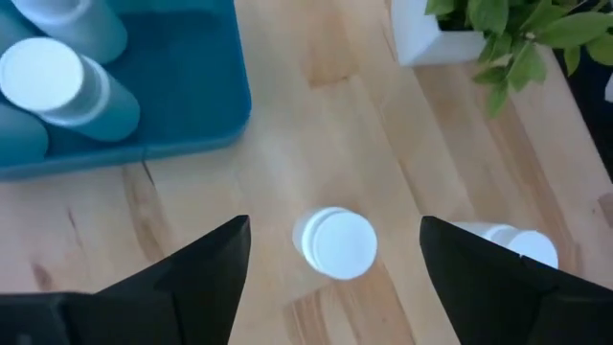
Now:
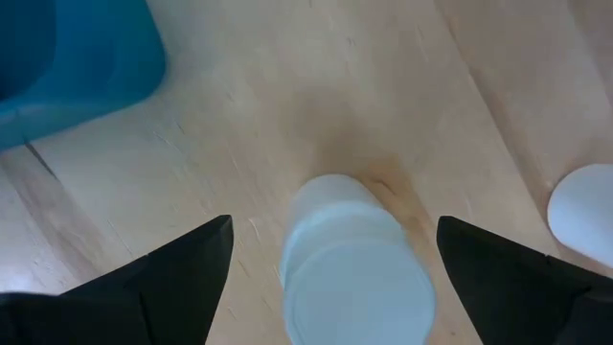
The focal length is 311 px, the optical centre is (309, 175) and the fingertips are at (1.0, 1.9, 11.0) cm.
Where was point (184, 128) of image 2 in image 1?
[244, 169]
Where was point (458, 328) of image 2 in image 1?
[389, 315]
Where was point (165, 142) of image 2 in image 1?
[230, 175]
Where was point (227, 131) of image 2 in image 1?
[269, 174]
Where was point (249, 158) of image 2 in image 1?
[278, 192]
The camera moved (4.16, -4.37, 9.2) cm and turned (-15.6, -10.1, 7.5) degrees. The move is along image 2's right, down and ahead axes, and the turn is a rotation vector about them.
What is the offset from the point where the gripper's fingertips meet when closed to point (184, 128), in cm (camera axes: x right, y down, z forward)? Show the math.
Same point in image 1: (244, 169)
Lens distortion: small
With the camera's turn undone = (244, 169) rotated by (15.6, 10.1, -7.5) degrees = (293, 88)
Parallax in x = 293 − 184 = 109 px
Pixels from centre = 293 − 309 = -16 px
Depth = (focal length × move right − pixels from centre × move ahead) ÷ parallax = (311 × 4.16 − (-16) × 9.2) ÷ 109 = (1293.76 − (-147.2)) ÷ 109 = 1440.96 ÷ 109 = 13.2 cm
Right of the camera = (x − centre x) × depth ÷ focal length = (184 − 309) × 13.2 ÷ 311 = -5.3 cm
Down from the camera = (y − centre y) × depth ÷ focal length = (128 − 175) × 13.2 ÷ 311 = -2.0 cm
Offset = (right, down, depth) − fingertips = (-5.3, -2.0, 13.2) − (1.0, 1.9, 11.0) = (-6.3, -3.9, 2.2) cm
Would the fingertips close on that exact spot? no
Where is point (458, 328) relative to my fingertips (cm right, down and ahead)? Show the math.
Same point in image 1: (389, 315)
Lens distortion: small
With the camera's turn undone = (389, 315) rotated by (15.6, 10.1, -7.5) degrees = (455, 213)
Parallax in y = 213 − 328 = -115 px
Pixels from centre = 213 − 175 = 38 px
Depth = (focal length × move down − pixels from centre × move ahead) ÷ parallax = (311 × (-4.37) − 38 × 9.2) ÷ (-115) = (-1359.07 − 349.6) ÷ (-115) = -1708.67 ÷ (-115) = 14.9 cm
Right of the camera = (x − centre x) × depth ÷ focal length = (458 − 309) × 14.9 ÷ 311 = 7.1 cm
Down from the camera = (y − centre y) × depth ÷ focal length = (328 − 175) × 14.9 ÷ 311 = 7.3 cm
Offset = (right, down, depth) − fingertips = (7.1, 7.3, 14.9) − (1.0, 1.9, 11.0) = (6.1, 5.4, 3.9) cm
Would the fingertips close on that exact spot? no
